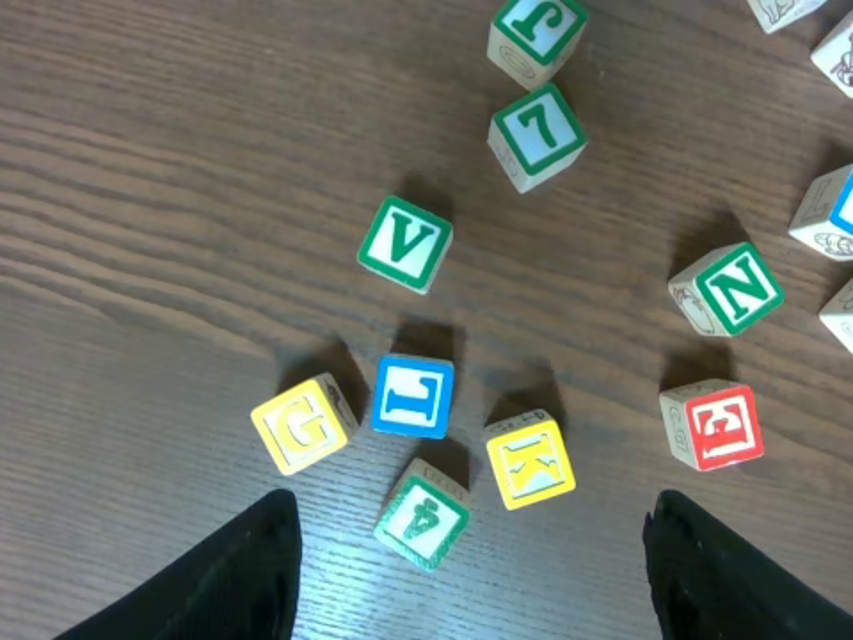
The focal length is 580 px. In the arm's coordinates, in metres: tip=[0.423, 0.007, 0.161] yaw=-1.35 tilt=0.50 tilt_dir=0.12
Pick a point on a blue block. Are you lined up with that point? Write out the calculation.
Blue block: at (413, 402)
Where the gripper would land: (448, 418)
Offset right in the image ~ -0.014 m
Offset up in the image ~ 0.006 m
Image right, in the arm's axes = (cos(yaw), sin(yaw)) = (cos(-1.35), sin(-1.35)) = (0.219, -0.976)
Image up, in the arm's axes = (-sin(yaw), cos(yaw)) = (0.976, 0.219)
Move = offset right * image right + offset up * image up = -0.014 * (0.219, -0.976) + 0.006 * (0.976, 0.219) = (0.003, 0.015) m
Target = tip + move = (0.423, 0.007) + (0.003, 0.015) = (0.426, 0.022) m
Distance to move = sqrt(0.003**2 + 0.015**2) = 0.015 m
Lined up (within 0.02 m)? 0.015 < 0.02, so yes
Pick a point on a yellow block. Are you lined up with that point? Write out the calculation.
Yellow block: at (526, 450)
Where the gripper would land: (448, 418)
Offset right in the image ~ 0.032 m
Offset up in the image ~ -0.012 m
Image right, in the arm's axes = (cos(yaw), sin(yaw)) = (cos(-1.35), sin(-1.35)) = (0.219, -0.976)
Image up, in the arm's axes = (-sin(yaw), cos(yaw)) = (0.976, 0.219)
Move = offset right * image right + offset up * image up = 0.032 * (0.219, -0.976) + (-0.012) * (0.976, 0.219) = (-0.005, -0.034) m
Target = tip + move = (0.423, 0.007) + (-0.005, -0.034) = (0.418, -0.027) m
Distance to move = sqrt((-0.005)**2 + (-0.034)**2) = 0.034 m
Lined up (within 0.02 m)? 0.034 >= 0.02, so no
